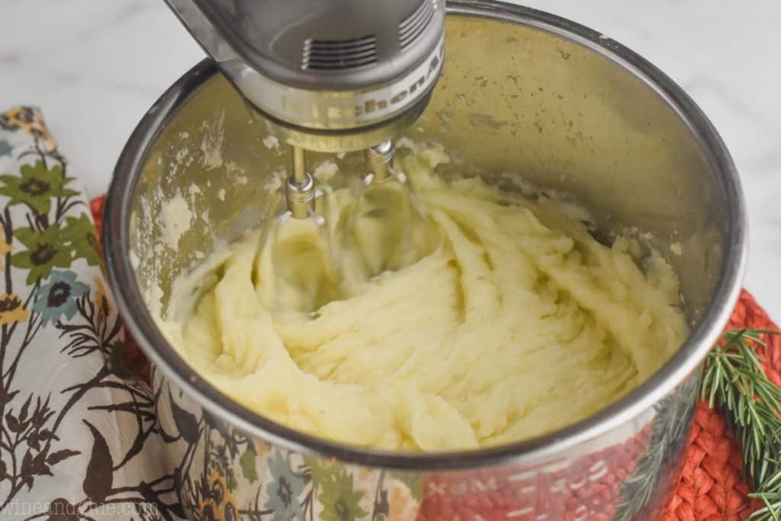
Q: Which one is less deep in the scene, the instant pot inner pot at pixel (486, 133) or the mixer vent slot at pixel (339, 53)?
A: the mixer vent slot
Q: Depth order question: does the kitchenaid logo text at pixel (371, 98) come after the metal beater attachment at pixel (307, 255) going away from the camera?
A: no
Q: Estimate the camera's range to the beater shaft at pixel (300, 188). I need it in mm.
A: 630 millimetres
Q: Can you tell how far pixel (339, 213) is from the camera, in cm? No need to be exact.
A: 71 centimetres
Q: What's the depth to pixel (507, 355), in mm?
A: 662 millimetres
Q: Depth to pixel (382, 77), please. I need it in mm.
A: 536 millimetres
